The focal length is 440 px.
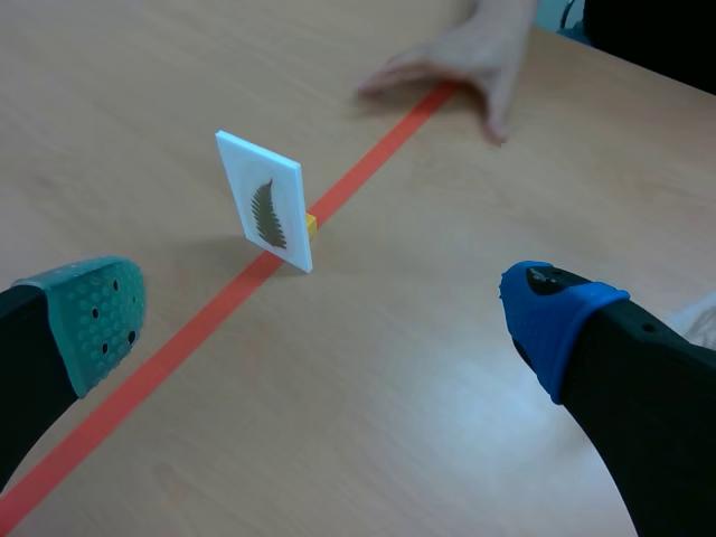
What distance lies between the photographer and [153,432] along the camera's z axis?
0.285m

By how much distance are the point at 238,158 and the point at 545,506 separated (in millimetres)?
297

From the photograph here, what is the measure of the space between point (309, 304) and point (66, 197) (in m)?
0.240

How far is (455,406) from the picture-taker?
304mm

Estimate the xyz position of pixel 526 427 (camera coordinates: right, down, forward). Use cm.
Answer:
(11.1, 11.1, 29.9)

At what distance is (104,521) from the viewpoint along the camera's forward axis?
0.258 meters

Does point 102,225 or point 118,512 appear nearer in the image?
point 118,512

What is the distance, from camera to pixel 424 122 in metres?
0.446

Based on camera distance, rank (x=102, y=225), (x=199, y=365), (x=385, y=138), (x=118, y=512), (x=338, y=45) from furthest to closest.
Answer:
(x=338, y=45)
(x=385, y=138)
(x=102, y=225)
(x=199, y=365)
(x=118, y=512)

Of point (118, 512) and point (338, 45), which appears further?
point (338, 45)

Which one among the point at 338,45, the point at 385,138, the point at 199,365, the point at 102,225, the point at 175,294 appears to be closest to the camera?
the point at 199,365

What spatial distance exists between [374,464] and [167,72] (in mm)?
446

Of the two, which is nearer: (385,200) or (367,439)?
(367,439)

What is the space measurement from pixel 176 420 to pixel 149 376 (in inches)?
1.50

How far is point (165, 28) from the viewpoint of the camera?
1.674 feet

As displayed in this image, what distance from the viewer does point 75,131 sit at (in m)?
0.420

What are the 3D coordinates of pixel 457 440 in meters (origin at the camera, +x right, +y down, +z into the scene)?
(0.062, 0.117, 0.293)

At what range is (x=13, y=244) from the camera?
1.156ft

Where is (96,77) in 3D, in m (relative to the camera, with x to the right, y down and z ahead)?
(-0.287, -0.202, 0.461)

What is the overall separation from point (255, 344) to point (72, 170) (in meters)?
0.249

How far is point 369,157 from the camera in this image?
418 mm

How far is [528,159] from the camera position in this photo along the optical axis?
0.426 m

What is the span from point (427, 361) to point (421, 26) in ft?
1.383
